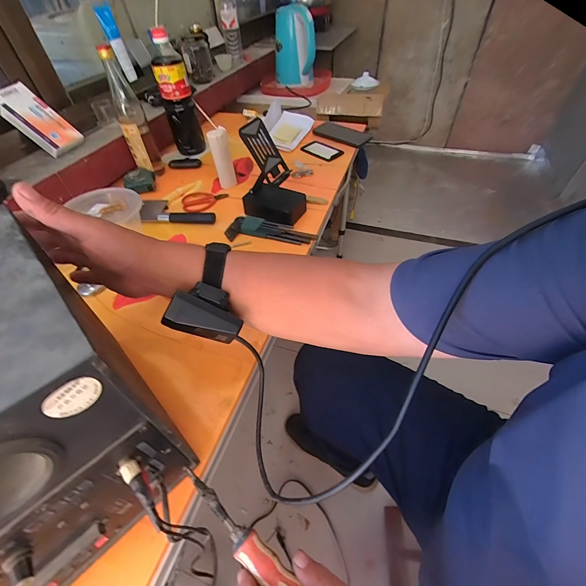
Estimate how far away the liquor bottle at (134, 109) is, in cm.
69.8
